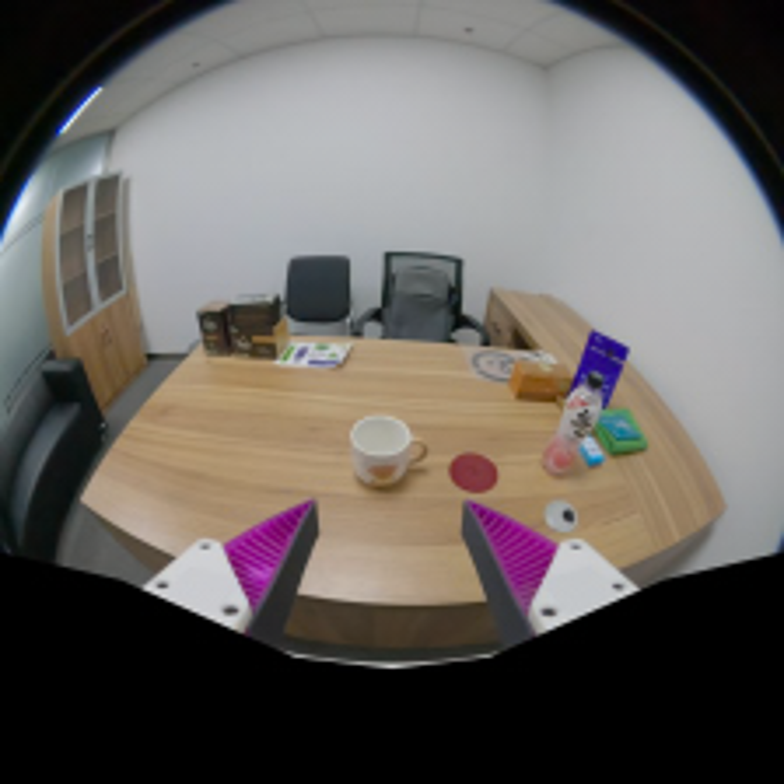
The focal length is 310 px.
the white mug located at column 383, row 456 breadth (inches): 4
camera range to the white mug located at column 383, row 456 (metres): 0.43
